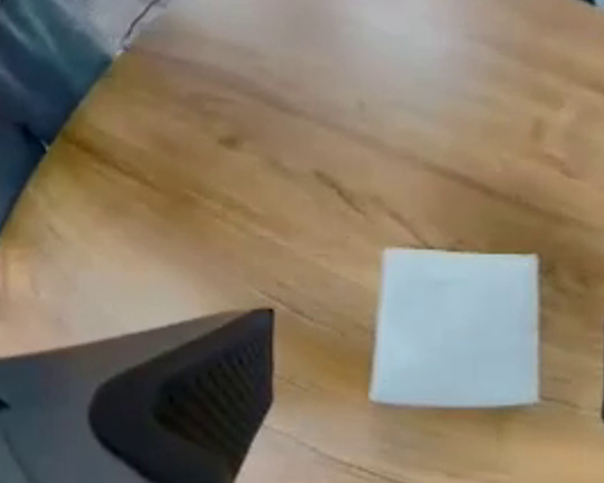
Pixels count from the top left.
- Check: the spot at (355, 424) nearer than 10 cm to camera? True or false?
- false
- Estimate the distance between the camera and the spot at (545, 321). Give it in cm.
- approx. 22.5 cm
- Estimate the distance between the camera and the spot at (591, 12). Give it in cm.
- approx. 25.7 cm
- Tell me the distance between the camera and the spot at (419, 40). Give it in cm.
- approx. 29.9 cm
- Determine whether the spot at (223, 303) or the spot at (433, 433) is closer to the camera.
- the spot at (433, 433)
